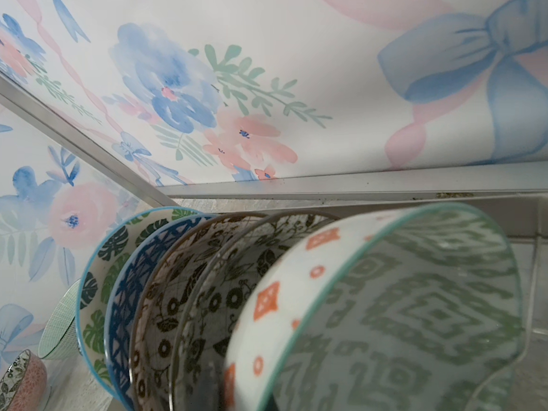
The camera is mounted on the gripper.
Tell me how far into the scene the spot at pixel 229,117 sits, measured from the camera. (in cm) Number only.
34.3
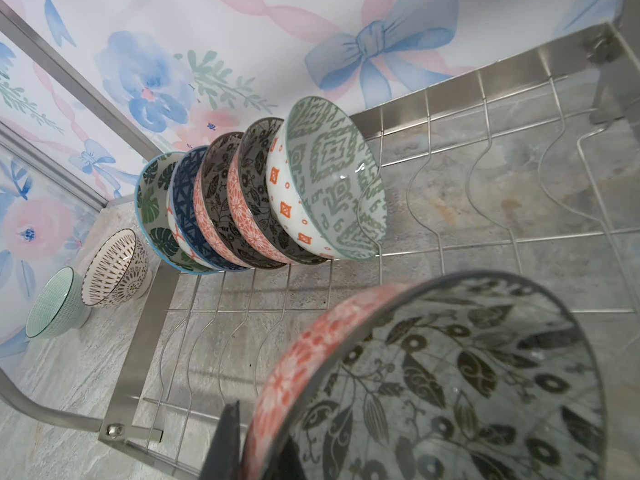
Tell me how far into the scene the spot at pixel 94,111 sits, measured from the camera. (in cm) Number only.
27.0
